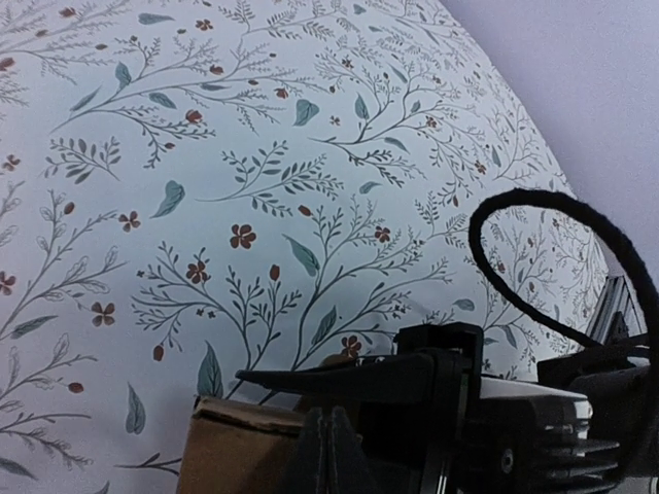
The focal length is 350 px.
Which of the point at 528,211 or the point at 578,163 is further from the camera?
the point at 578,163

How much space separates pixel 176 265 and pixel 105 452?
0.11 meters

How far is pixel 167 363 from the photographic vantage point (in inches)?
6.42

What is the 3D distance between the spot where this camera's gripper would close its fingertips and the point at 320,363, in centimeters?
11.1

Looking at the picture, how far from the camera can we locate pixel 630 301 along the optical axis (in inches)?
19.59

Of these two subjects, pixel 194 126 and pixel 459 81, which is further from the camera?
pixel 459 81

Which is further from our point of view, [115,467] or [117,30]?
[117,30]

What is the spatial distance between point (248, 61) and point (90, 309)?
22.3 centimetres

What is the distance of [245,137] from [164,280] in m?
0.11

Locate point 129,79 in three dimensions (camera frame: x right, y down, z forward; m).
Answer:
(-0.141, -0.116, 0.207)

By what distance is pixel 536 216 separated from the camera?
0.39 m

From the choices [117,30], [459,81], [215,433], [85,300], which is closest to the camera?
[215,433]

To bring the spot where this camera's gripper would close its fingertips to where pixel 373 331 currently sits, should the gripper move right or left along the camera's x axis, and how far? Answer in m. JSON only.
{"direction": "right", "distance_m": 0.031}

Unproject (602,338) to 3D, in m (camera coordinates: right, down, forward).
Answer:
(0.397, 0.138, 0.384)

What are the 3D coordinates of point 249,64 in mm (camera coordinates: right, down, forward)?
(-63, -147, 261)

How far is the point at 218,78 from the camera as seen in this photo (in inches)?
9.51

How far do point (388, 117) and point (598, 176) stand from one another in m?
0.45

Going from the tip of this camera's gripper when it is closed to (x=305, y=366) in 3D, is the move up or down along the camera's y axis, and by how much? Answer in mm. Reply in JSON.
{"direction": "down", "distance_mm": 21}

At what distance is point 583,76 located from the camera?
1.450 ft

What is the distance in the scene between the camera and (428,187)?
0.991ft

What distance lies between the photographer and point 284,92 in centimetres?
26.6

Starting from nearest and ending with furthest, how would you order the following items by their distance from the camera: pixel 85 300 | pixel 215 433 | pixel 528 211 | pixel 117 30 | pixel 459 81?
pixel 215 433 < pixel 85 300 < pixel 117 30 < pixel 528 211 < pixel 459 81

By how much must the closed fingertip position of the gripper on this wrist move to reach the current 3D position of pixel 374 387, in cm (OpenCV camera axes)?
(1.8, 0.3, 3.4)

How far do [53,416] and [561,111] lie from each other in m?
0.74

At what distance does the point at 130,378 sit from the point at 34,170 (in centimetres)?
13.6

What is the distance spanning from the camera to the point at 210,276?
0.626 feet

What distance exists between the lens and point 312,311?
0.21 metres
